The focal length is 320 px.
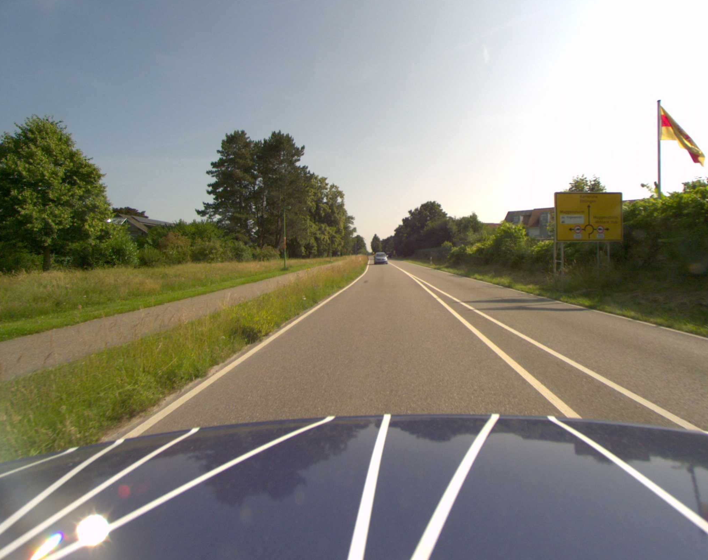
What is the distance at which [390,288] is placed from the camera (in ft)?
48.6

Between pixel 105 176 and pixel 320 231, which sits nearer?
pixel 105 176

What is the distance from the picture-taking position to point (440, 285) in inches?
589

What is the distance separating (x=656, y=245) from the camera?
32.9 ft

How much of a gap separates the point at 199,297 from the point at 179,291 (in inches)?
63.1

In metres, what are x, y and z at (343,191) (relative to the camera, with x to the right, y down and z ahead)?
(-2.19, -19.92, 71.04)

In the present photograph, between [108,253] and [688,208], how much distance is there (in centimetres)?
2805

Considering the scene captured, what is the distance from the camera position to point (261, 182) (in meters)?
47.1

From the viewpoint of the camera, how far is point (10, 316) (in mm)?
7655

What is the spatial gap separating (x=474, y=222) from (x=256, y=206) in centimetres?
4316

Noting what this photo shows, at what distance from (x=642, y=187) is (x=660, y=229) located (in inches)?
505

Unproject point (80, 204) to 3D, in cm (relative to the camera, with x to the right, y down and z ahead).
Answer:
(-1298, -368, 1662)

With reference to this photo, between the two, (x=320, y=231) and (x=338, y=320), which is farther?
(x=320, y=231)

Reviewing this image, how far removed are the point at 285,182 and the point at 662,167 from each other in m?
46.1

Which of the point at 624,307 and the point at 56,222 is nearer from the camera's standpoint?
the point at 624,307

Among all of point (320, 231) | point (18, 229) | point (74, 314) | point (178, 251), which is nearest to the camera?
point (74, 314)

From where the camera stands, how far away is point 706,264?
317 inches

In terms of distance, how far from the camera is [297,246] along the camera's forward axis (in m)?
62.7

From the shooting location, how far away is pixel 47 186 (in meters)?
15.2

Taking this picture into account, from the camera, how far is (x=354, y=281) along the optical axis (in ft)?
60.6

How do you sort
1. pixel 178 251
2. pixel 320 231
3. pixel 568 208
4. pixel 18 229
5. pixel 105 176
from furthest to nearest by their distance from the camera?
pixel 320 231, pixel 178 251, pixel 105 176, pixel 18 229, pixel 568 208

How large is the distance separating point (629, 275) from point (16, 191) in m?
24.7

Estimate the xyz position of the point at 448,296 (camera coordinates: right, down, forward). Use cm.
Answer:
(359, 60, 1174)
